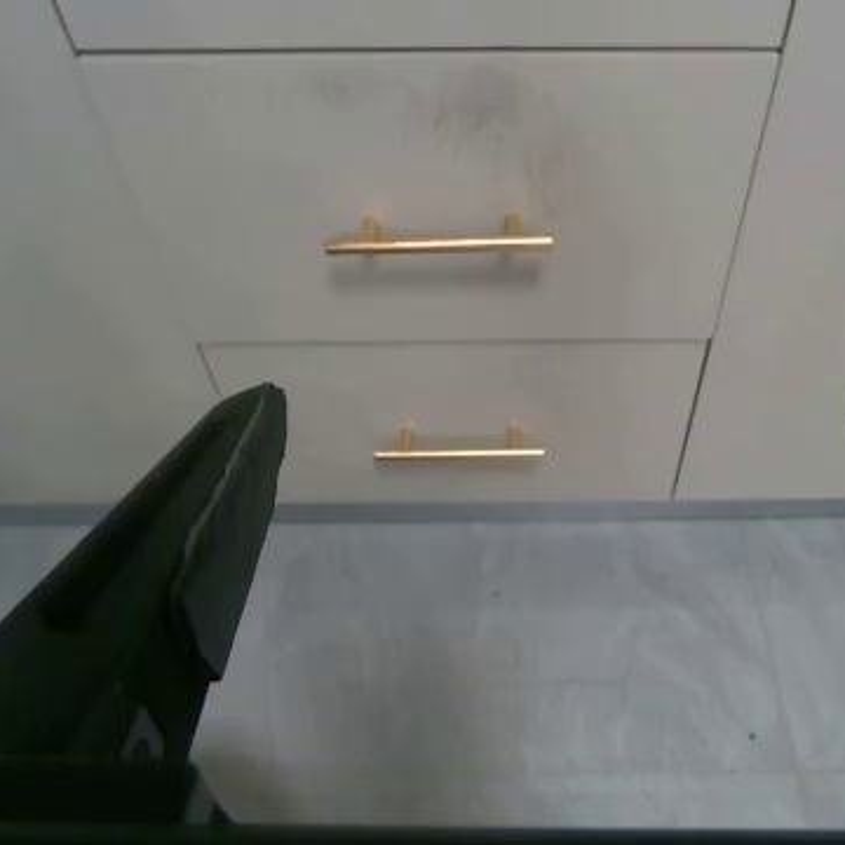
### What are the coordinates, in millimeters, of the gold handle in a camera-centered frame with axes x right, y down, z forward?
(-3, -122, 529)

